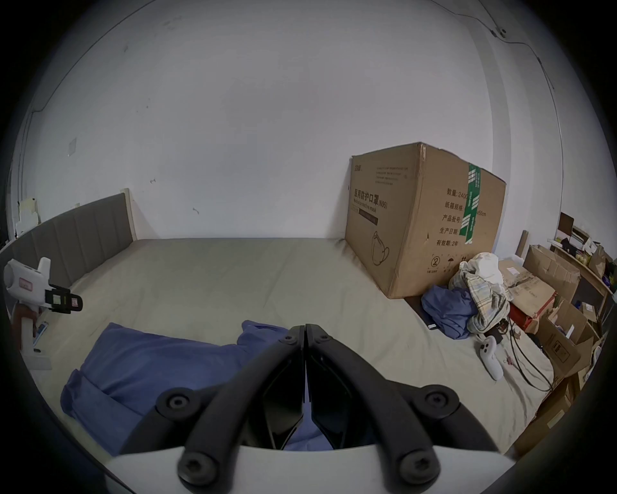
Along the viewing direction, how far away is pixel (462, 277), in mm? That's 455 millimetres.
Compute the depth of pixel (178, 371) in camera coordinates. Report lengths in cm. It's 26.1 centimetres away.
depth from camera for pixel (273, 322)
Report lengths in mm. That's 447 millimetres.
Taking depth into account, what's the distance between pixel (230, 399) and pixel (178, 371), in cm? I'd say 39.4 centimetres.
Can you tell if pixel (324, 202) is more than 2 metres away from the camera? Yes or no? No.
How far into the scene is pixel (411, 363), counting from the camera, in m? About 0.324 metres from the camera.
